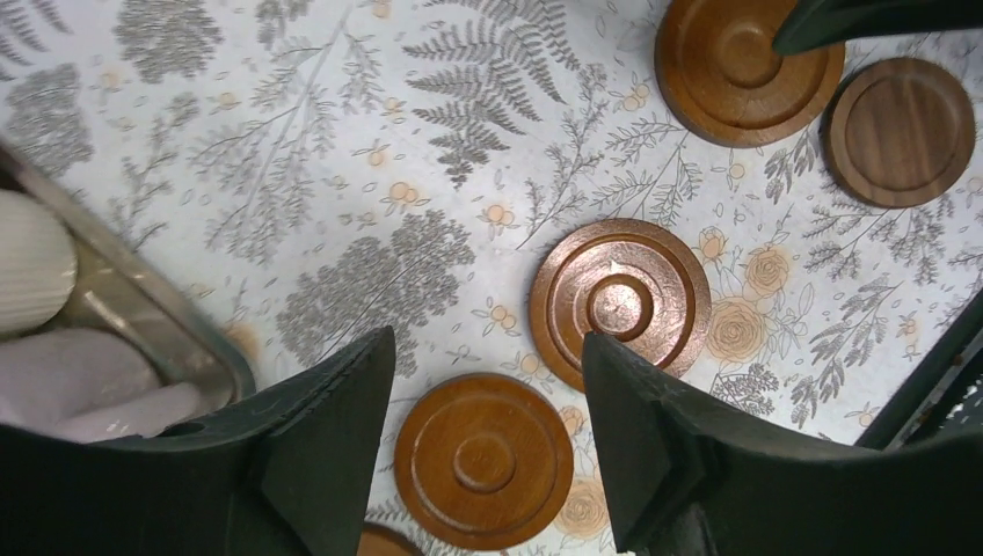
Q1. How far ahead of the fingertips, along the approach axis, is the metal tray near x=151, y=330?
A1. 0.091 metres

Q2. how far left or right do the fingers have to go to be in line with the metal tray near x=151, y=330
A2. left by 0.209 metres

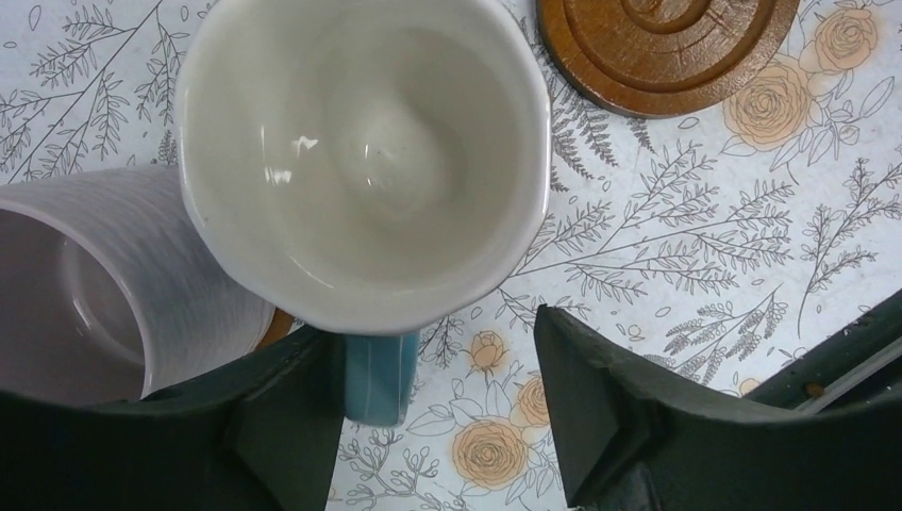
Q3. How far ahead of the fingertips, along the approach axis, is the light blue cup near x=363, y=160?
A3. 0.011 metres

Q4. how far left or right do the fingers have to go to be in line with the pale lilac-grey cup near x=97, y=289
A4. left by 0.167 metres

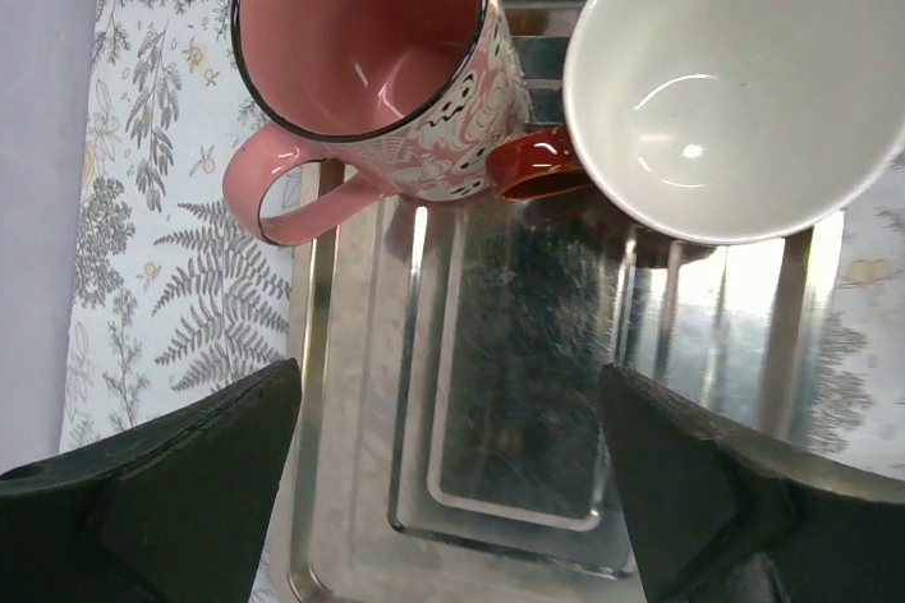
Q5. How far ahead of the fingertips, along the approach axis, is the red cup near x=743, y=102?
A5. 0.142 metres

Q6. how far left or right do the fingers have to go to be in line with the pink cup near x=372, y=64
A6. left by 0.038 metres

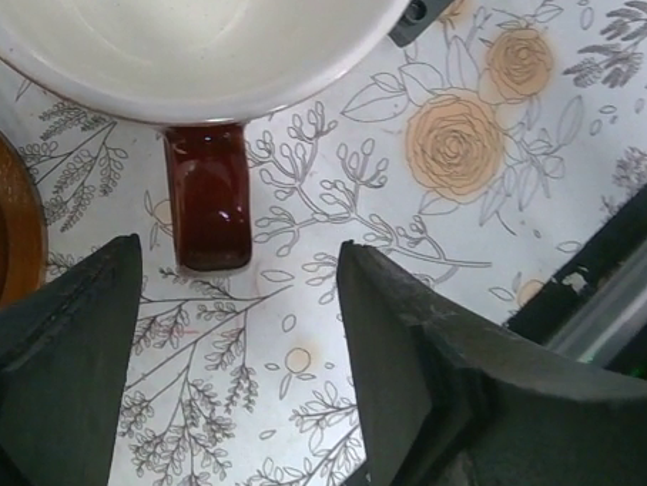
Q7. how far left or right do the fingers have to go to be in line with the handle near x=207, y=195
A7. left by 0.007 metres

